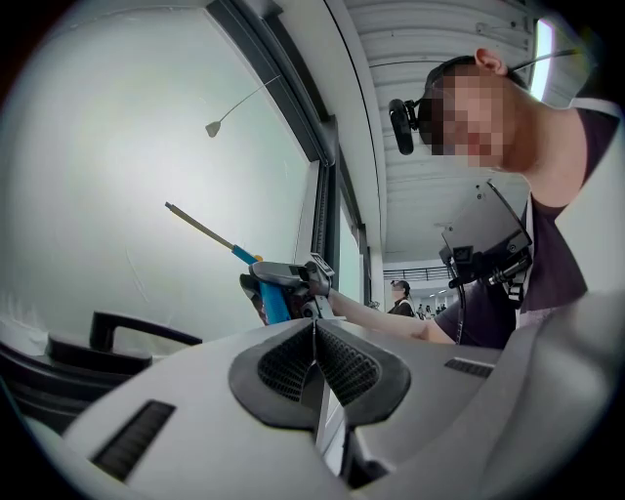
From this vantage point, how far off is the spot at pixel (283, 116)? (in millimeters)
447 mm.
what depth is the spot at pixel (357, 312) at
(in millimeters)
262 mm.
How far does the spot at pixel (356, 193) sit from the spot at pixel (283, 116)? (in millimeters)
1462 mm.
How far back from the lens is the spot at pixel (356, 193)? (in millimeters)
1736 mm.
Which one is more distant from the lens: the spot at pixel (356, 222) or the spot at pixel (329, 339)?
The spot at pixel (356, 222).
How far away from the viewer does the spot at pixel (225, 173) sit? (in millimeters)
270 mm.
